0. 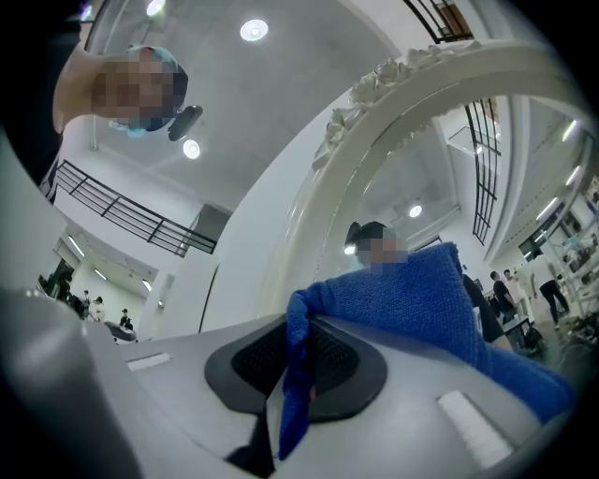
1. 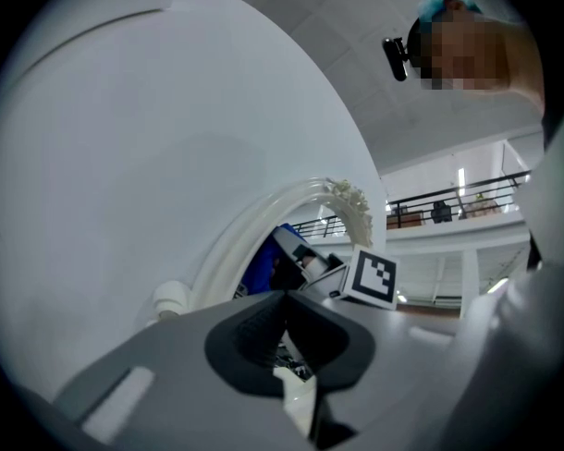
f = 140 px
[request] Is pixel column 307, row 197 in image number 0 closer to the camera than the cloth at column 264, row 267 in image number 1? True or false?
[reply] true
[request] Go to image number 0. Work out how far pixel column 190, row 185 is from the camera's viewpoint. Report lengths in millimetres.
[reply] 3499
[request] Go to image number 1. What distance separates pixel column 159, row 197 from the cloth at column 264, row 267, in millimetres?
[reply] 187
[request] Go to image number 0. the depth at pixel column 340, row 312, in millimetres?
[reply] 99
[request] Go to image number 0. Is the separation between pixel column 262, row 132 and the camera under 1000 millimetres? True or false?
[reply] false
